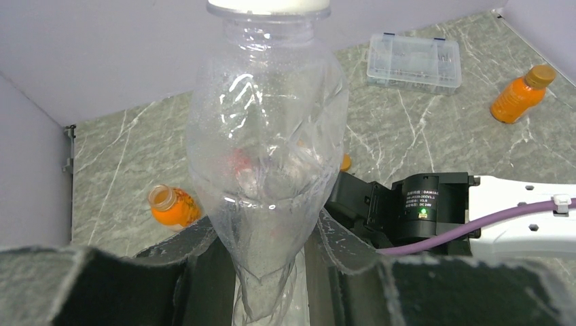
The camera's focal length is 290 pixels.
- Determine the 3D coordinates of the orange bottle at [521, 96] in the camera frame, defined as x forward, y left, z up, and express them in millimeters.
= 556, -449, 131
